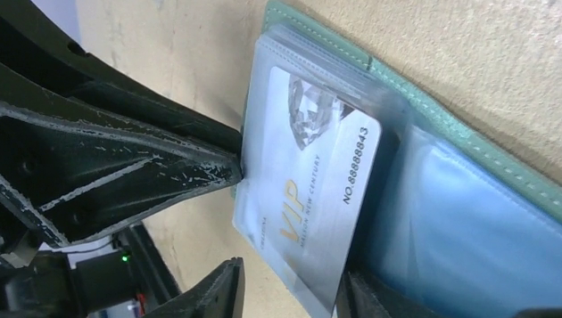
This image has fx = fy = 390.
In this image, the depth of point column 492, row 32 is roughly 9 centimetres.
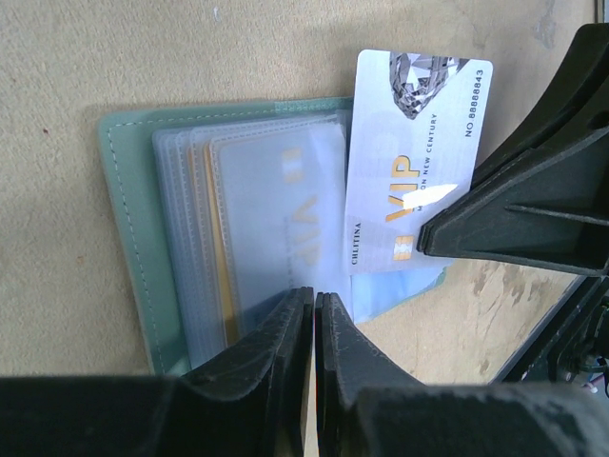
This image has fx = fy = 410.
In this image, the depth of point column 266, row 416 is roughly 7 centimetres.
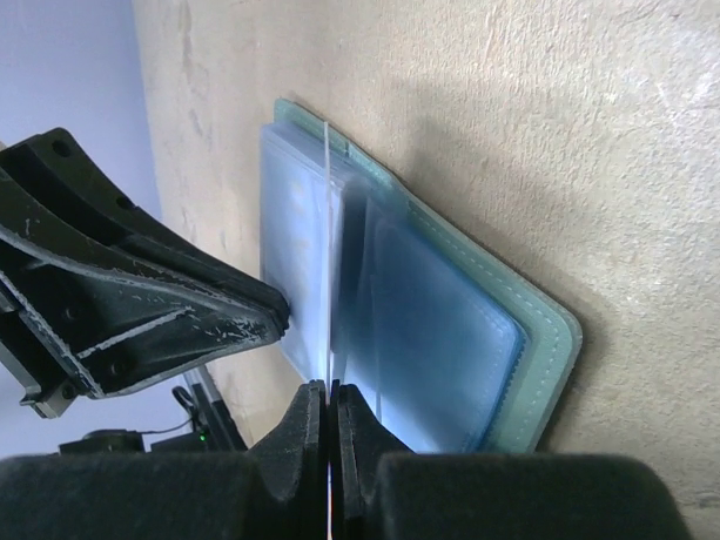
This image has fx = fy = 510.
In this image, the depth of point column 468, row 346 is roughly 12 centimetres.
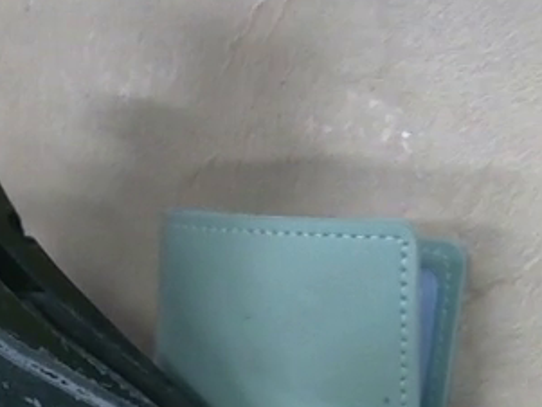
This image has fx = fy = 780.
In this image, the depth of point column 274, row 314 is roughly 18 centimetres.
